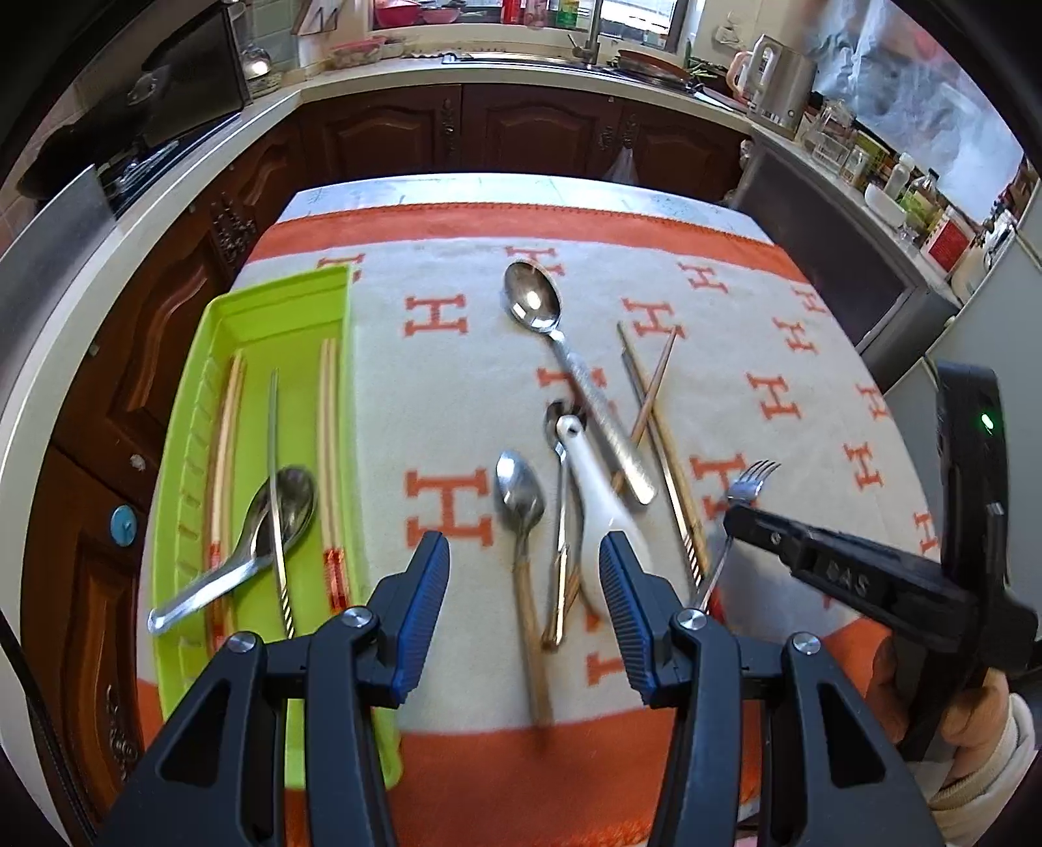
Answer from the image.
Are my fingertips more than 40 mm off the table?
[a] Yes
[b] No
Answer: a
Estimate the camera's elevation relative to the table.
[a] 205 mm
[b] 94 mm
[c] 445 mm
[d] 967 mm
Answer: a
